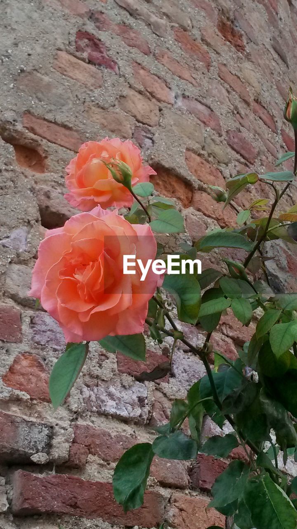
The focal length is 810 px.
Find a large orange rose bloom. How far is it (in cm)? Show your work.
Pixel: (95, 276)
Edges: (88, 339), (99, 206)
Apparent size = √((99 − 88)² + (339 − 206)²) = 133 px
True size ≈ 11.9 cm
Distance = focal length × true size ÷ apparent size = 810 × 11.9 ÷ 133 = 72.5 cm
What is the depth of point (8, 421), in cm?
101.9
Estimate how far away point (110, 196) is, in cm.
86.6
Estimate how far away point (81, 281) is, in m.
0.707
